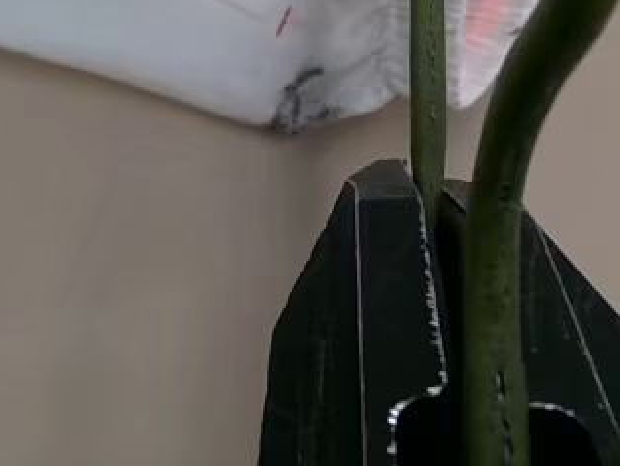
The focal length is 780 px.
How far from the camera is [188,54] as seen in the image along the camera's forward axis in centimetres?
19.7

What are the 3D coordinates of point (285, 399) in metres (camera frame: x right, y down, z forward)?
(-0.002, 0.013, 0.064)

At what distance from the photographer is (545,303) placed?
0.068 metres

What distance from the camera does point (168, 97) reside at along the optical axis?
8.14 inches

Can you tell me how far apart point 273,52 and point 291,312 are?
14.5cm

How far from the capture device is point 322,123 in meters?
0.214

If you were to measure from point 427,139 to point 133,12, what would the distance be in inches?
5.00

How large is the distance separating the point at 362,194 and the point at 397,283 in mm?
13

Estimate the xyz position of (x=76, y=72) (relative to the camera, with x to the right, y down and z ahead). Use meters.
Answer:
(-0.059, -0.041, 0.199)

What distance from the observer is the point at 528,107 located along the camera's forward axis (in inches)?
2.45

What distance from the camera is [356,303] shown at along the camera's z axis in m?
0.068

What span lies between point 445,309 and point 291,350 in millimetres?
13

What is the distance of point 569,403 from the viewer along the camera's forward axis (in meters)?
0.061

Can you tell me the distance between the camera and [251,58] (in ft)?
0.664

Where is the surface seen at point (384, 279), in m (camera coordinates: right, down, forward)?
(0.007, 0.004, 0.069)

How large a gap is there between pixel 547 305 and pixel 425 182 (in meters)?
0.023

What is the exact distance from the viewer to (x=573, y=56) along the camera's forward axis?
0.199ft
